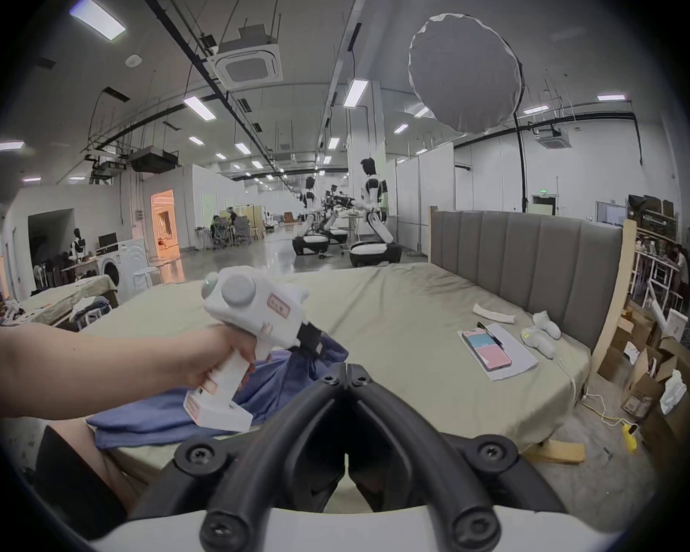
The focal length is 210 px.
**Question:** Is point x=377, y=190 farther from the camera than point x=354, y=290?
**Answer:** yep

**Question:** Give the depth of point x=174, y=198 relative to the camera.
**Answer:** 559 cm

**Question:** depth of point x=505, y=395
**Answer:** 30 cm

**Question:** Distance between point x=213, y=229 and point x=505, y=395 please
**Answer:** 758 cm

**Question:** Is point x=315, y=304 farther from the camera than point x=213, y=229?
**Answer:** nope

